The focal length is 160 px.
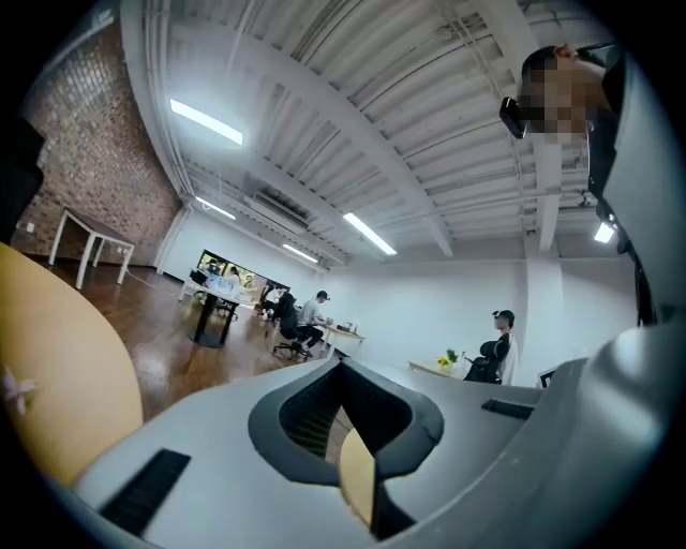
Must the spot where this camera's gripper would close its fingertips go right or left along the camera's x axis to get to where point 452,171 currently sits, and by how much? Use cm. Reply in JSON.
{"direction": "right", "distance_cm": 130.4}

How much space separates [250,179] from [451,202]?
3758 mm

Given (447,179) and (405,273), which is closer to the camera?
(447,179)

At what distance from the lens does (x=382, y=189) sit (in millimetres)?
2245

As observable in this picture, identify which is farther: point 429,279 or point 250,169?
point 429,279

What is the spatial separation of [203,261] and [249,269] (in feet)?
4.886

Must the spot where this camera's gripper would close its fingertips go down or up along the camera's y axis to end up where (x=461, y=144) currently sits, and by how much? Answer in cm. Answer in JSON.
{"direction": "up", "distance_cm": 137.4}

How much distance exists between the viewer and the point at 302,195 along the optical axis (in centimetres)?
271.4

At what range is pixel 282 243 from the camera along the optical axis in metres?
5.013

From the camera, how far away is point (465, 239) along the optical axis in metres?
2.486

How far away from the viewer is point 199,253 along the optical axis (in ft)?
13.113

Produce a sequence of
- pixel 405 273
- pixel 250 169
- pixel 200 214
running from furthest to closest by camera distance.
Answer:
1. pixel 200 214
2. pixel 405 273
3. pixel 250 169

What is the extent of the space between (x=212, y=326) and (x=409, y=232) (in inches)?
159.75

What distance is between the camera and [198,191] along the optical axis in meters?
3.626

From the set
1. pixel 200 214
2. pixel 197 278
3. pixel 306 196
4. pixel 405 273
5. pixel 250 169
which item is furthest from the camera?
pixel 200 214

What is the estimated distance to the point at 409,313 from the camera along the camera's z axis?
9.861 ft

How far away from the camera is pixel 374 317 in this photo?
3.622 metres

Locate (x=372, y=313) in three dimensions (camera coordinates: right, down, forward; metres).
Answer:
(0.718, 0.970, 3.711)

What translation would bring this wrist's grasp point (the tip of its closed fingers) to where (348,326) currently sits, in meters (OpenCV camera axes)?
(0.138, 1.086, 3.200)

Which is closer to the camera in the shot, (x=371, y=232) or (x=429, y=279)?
(x=371, y=232)

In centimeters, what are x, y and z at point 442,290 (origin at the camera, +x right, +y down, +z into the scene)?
(181.8, 31.8, 266.1)

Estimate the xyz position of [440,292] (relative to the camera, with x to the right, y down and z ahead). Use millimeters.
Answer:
(1787, 359, 2681)

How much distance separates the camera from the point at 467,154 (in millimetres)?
1238

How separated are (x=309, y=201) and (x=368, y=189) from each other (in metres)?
1.101

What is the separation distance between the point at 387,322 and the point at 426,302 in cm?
92.6

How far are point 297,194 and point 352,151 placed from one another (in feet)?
4.189

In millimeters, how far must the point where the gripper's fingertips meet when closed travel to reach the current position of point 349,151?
2326
